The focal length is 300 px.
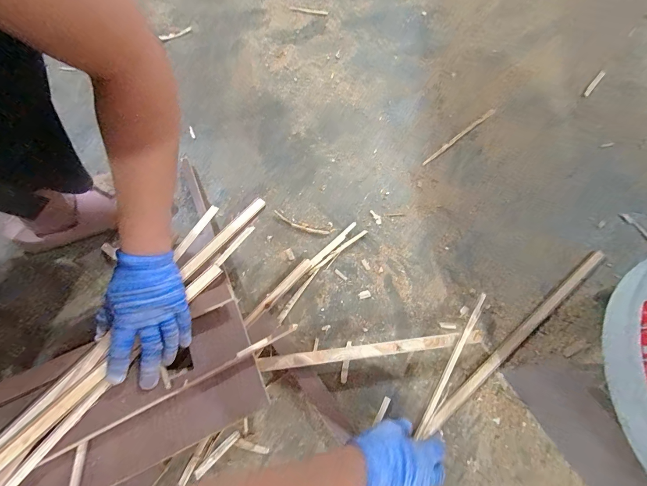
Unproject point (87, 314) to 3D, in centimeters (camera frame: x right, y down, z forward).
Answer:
(-38.1, 11.6, 47.6)

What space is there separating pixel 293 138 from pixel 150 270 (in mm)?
396

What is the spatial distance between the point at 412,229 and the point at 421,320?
166mm

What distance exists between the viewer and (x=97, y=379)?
355mm

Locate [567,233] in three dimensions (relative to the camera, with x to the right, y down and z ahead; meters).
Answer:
(0.460, -0.018, 0.557)

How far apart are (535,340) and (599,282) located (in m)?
0.18

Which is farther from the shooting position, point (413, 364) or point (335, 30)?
point (335, 30)

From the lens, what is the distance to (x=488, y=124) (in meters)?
0.65

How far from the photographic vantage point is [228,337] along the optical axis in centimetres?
42.5

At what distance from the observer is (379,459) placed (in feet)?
1.08

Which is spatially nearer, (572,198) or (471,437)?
(471,437)

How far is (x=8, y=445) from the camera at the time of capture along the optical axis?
0.30 meters

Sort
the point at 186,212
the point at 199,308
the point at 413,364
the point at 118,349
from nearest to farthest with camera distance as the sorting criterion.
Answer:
the point at 118,349 → the point at 199,308 → the point at 413,364 → the point at 186,212

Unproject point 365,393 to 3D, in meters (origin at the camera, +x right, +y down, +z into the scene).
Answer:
(0.064, 0.226, 0.445)

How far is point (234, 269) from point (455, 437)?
0.43 metres

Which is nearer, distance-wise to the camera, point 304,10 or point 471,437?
point 471,437

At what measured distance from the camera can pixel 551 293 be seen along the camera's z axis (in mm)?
514

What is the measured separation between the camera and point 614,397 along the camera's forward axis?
0.24 metres

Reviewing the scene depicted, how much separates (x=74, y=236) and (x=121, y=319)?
0.29m

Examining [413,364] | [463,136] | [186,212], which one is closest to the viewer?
[413,364]

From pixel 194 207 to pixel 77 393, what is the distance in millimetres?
323

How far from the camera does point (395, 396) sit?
44.6 cm

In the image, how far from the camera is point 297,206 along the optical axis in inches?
22.19
